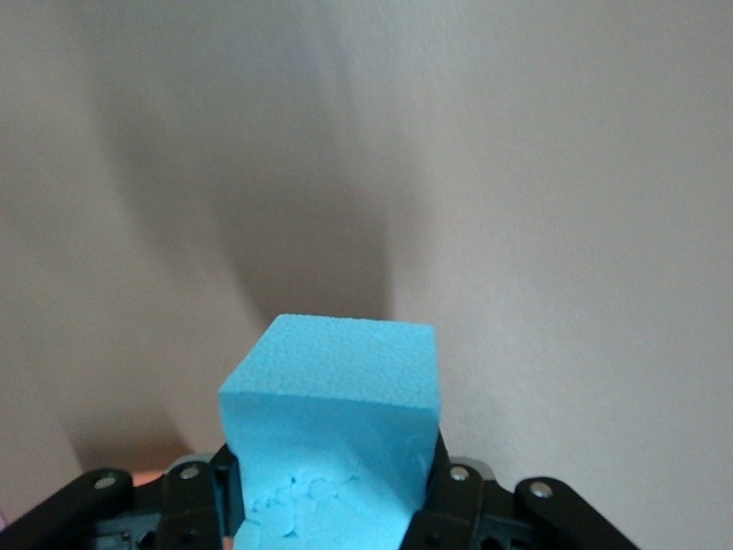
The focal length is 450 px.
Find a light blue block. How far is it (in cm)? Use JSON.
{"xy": [332, 401], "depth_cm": 11.7}
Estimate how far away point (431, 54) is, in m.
0.19
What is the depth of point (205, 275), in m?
0.22
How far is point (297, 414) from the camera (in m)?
0.12
